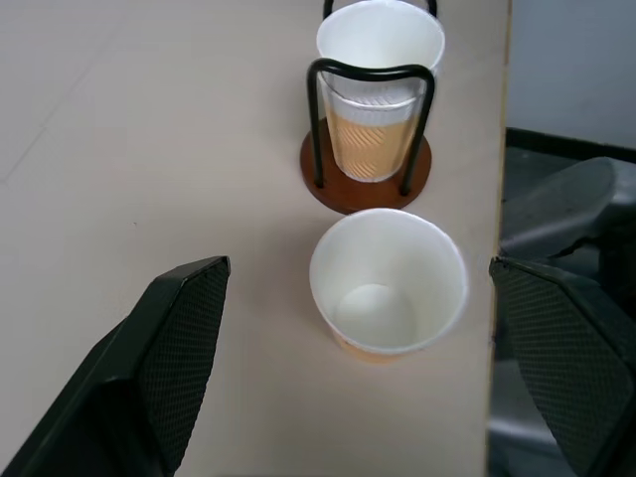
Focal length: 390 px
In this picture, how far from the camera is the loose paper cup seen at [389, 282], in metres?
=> 0.264
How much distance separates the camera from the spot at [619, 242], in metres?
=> 0.348
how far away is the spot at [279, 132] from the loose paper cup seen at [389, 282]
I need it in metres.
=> 0.164
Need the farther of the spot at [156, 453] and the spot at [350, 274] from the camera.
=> spot at [350, 274]
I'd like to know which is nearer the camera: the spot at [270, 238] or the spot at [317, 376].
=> spot at [317, 376]
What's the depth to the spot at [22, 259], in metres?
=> 0.294
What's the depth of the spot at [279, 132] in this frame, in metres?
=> 0.338
